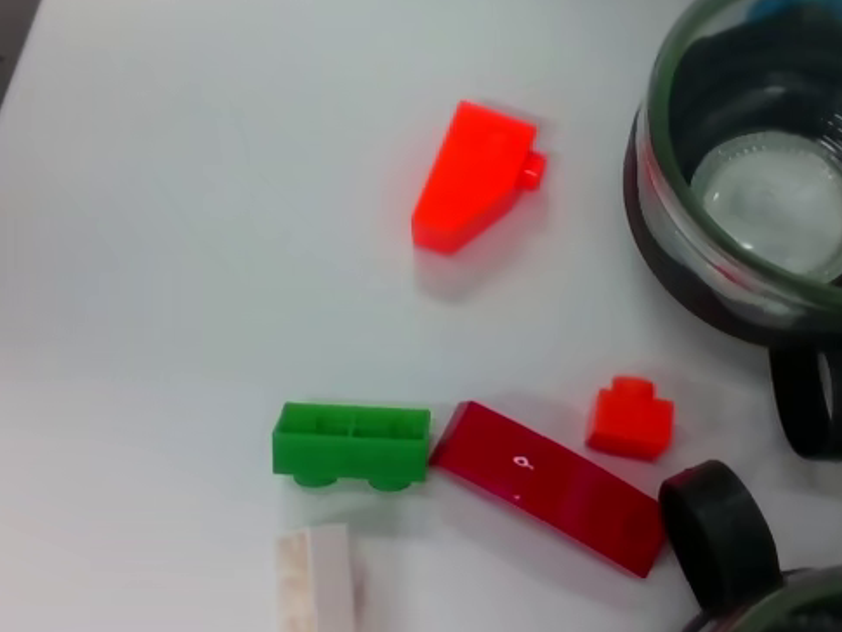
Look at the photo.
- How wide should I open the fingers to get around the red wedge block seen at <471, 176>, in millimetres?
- I'd say 20 millimetres.
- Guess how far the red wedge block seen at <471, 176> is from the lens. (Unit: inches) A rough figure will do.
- Approximately 9 inches.
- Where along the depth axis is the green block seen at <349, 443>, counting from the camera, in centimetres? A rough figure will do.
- It's roughly 21 centimetres from the lens.
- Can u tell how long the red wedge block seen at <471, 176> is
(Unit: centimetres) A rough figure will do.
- About 3 centimetres.
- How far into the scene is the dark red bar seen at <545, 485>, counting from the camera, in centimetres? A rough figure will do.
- The depth is 21 centimetres.
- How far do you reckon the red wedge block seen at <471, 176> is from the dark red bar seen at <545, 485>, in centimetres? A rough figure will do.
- Somewhere around 7 centimetres.
